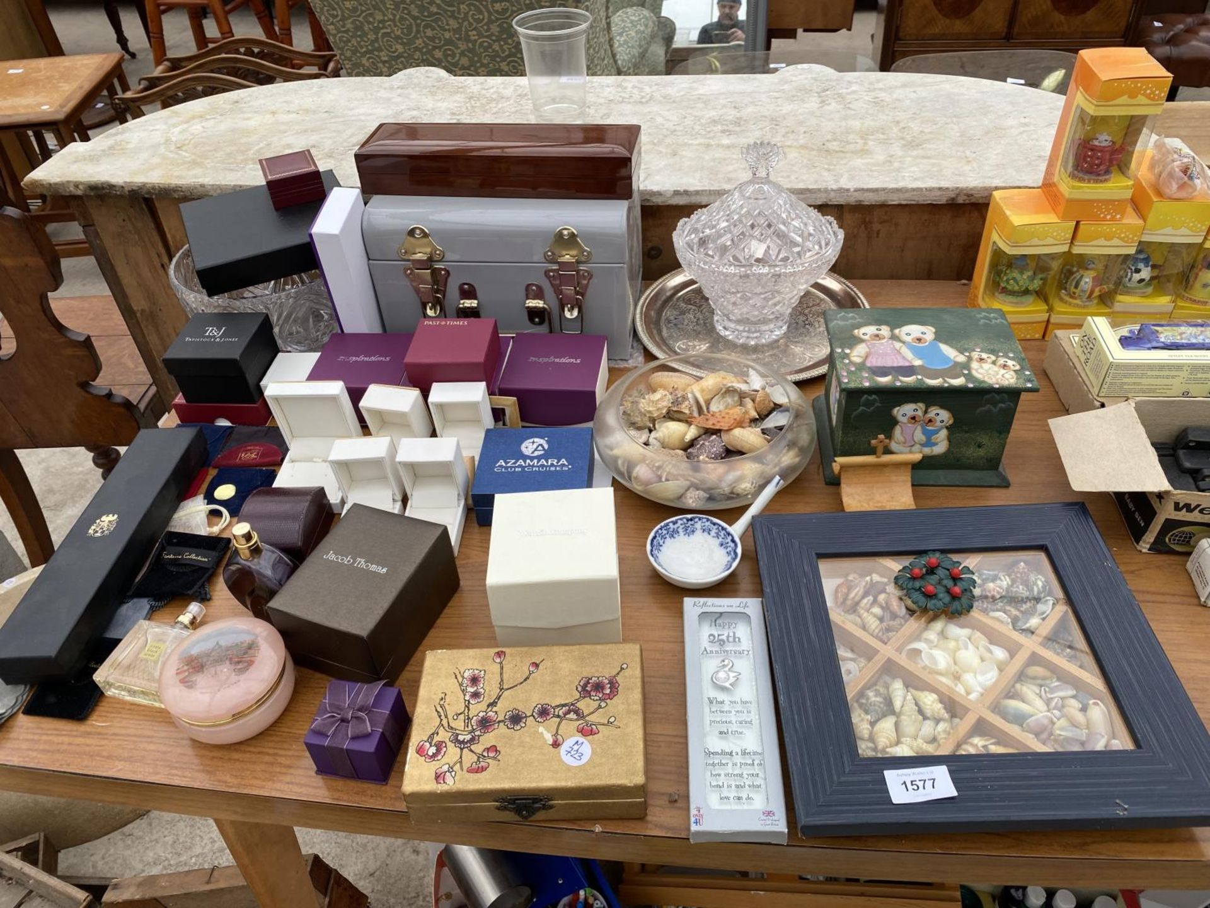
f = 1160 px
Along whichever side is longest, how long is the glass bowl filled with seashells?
~22 cm
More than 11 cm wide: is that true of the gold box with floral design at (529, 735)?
yes
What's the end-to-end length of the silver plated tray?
~27 cm
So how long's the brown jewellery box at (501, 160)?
~31 cm
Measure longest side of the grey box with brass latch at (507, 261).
~31 cm
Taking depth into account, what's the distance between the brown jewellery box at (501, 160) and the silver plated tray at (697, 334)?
~30 cm
